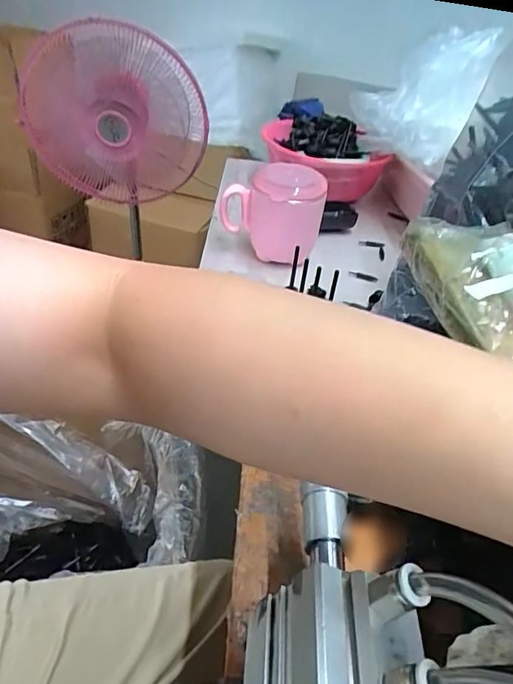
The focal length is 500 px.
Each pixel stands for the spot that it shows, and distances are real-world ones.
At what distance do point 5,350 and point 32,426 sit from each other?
603 mm

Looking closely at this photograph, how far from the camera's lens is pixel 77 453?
2.525 ft

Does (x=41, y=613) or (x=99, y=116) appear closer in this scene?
(x=41, y=613)

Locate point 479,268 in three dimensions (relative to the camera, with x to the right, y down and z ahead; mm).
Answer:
(125, -41, 283)

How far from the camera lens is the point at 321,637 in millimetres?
180

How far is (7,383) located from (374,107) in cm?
57.7

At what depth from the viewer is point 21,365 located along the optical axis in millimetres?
199

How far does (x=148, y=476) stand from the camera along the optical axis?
2.585ft

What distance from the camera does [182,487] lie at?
0.62 meters

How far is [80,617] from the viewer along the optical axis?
0.40 m

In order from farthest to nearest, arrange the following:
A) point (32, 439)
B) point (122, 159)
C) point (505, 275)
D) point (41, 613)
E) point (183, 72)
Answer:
point (122, 159) → point (183, 72) → point (32, 439) → point (41, 613) → point (505, 275)

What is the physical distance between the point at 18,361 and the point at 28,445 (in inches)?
25.43

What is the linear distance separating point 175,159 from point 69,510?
71.8 centimetres

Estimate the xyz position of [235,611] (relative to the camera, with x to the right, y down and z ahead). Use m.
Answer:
(-0.011, 0.146, 0.273)

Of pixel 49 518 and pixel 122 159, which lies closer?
pixel 49 518

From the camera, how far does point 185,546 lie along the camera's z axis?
571mm

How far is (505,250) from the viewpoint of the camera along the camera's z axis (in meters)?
0.28

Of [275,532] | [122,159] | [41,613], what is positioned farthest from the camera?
[122,159]

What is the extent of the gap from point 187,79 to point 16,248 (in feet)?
2.69

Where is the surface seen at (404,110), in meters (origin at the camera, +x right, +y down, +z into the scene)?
(0.170, -0.265, 0.578)

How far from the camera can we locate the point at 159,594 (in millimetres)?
431

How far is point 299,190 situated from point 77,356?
370 millimetres

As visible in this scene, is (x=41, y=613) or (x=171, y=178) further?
(x=171, y=178)
